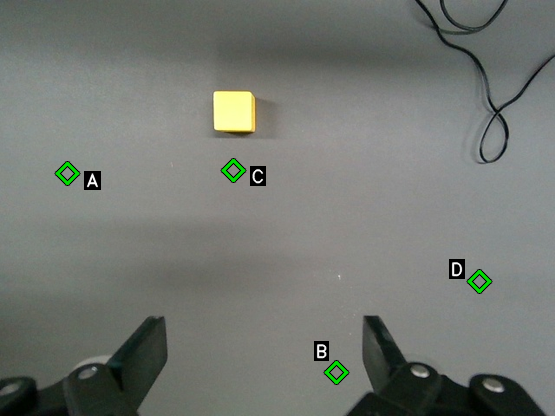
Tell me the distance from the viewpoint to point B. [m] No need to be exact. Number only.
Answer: 0.56
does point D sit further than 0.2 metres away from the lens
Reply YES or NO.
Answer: YES
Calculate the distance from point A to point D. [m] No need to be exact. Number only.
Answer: 0.67
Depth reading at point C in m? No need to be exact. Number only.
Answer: 0.50
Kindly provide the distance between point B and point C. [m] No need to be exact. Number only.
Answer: 0.38
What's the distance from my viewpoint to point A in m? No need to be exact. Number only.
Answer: 0.51
